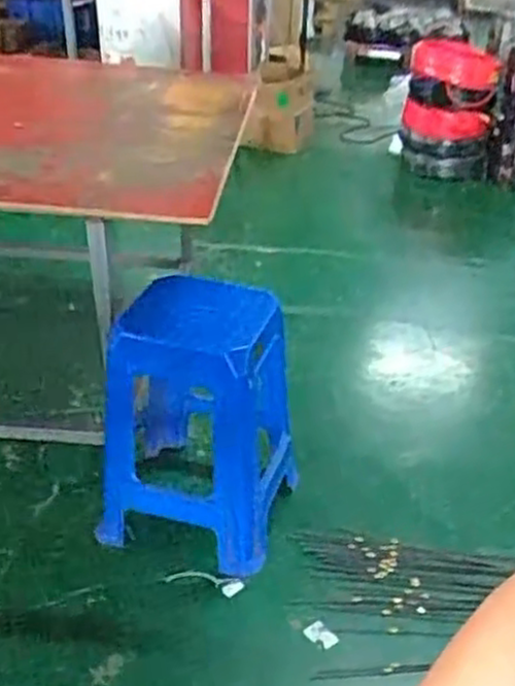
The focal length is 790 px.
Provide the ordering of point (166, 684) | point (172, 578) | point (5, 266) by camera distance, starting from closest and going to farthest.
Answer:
point (166, 684), point (172, 578), point (5, 266)

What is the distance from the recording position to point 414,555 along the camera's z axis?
1.83 m

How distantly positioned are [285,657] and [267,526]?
35.6 centimetres

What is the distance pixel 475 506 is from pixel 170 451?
0.82 m

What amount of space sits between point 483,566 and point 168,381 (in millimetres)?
861

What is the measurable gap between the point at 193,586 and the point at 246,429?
38.9cm

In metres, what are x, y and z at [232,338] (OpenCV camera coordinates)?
(-0.052, -0.007, 1.693)

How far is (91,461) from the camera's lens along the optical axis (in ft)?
6.51

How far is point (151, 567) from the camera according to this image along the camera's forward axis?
176.8 centimetres

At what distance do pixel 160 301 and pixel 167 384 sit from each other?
0.593ft

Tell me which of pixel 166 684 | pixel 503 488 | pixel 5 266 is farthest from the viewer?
pixel 5 266

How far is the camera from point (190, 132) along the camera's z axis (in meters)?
2.06

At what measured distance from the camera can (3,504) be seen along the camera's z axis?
1.97 meters

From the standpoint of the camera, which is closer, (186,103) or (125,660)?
(125,660)

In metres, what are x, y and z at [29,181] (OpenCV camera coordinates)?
(-0.461, -0.321, 1.687)

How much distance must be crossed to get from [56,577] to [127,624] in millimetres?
212

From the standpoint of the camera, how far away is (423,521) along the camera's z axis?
1.95 metres

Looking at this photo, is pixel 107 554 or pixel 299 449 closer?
pixel 107 554

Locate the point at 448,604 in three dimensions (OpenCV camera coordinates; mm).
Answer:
(430, 587, 1695)

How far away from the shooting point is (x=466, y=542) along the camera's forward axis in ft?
6.14

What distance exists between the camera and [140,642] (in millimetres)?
1604

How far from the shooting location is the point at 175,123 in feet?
6.95

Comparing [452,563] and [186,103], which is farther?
[186,103]
